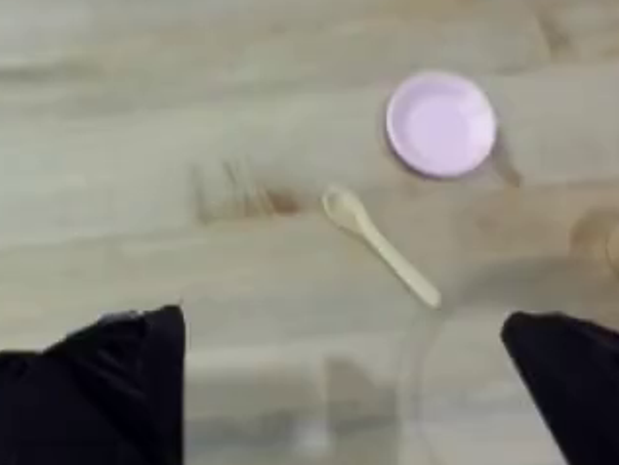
Looking at this photo, what's the depth of point (411, 450) (cm)?
49.2
What is the distance between the camera and point (592, 215) (cm)?
56.0
At what distance from the camera does point (422, 127) appear (cm)?
54.7
Find the distance between point (153, 4) and the camera. Measure in cm.
53.8
What is the Euclidean distance between point (411, 450) and point (539, 112) (cm)?
26.9
Estimate the true distance between point (153, 4) and point (592, 215). Measure in cm.
35.9
Depth to point (206, 370), please. Measure in cm.
47.6
